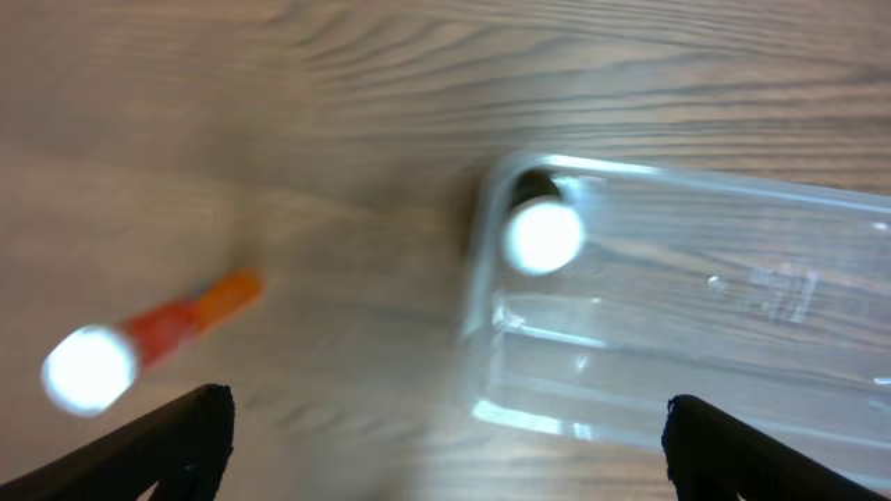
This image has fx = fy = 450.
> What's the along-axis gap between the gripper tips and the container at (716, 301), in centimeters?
18.3
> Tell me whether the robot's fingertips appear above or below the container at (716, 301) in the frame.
below
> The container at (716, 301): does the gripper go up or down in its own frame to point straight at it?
down
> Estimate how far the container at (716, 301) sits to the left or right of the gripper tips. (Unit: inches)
7.0 to the right
